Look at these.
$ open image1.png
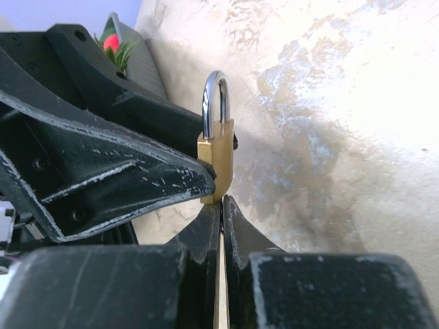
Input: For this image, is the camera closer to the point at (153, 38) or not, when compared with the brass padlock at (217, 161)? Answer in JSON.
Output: {"estimate": false}
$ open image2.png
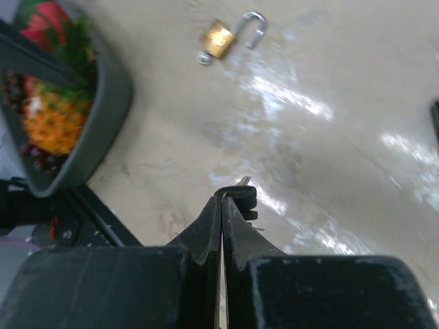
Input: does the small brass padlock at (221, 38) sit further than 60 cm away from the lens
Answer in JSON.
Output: {"estimate": false}
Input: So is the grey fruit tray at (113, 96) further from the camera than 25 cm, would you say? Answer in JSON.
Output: {"estimate": true}
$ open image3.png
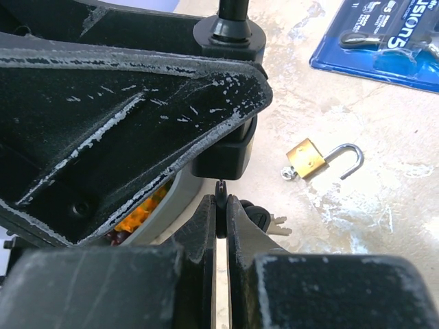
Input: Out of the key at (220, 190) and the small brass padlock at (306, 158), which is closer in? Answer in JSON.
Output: {"estimate": "key"}
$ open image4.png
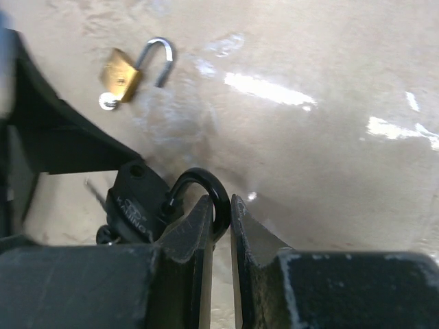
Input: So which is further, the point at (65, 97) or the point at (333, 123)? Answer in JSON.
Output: {"estimate": "point at (65, 97)"}
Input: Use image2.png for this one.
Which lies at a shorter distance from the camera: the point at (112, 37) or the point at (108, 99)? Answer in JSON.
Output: {"estimate": "point at (108, 99)"}
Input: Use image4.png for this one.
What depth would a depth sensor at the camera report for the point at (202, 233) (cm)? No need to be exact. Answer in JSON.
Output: {"estimate_cm": 9}
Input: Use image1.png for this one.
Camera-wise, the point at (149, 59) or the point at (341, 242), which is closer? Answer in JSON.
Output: {"estimate": "point at (341, 242)"}
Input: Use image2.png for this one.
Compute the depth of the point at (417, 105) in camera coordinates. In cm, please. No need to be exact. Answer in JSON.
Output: {"estimate_cm": 21}
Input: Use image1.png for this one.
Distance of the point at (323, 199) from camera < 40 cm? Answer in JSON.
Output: {"estimate": true}
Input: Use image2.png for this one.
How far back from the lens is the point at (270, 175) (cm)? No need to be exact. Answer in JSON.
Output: {"estimate_cm": 27}
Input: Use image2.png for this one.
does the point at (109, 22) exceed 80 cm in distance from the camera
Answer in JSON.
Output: {"estimate": false}
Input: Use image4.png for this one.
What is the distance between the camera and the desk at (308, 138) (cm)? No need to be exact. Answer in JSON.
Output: {"estimate_cm": 16}
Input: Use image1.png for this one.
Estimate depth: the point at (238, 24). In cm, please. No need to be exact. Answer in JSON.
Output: {"estimate_cm": 26}
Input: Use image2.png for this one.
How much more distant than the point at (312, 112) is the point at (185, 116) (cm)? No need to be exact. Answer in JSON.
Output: {"estimate_cm": 9}
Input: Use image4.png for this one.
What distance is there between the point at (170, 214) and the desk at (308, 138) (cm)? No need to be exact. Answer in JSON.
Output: {"estimate_cm": 10}
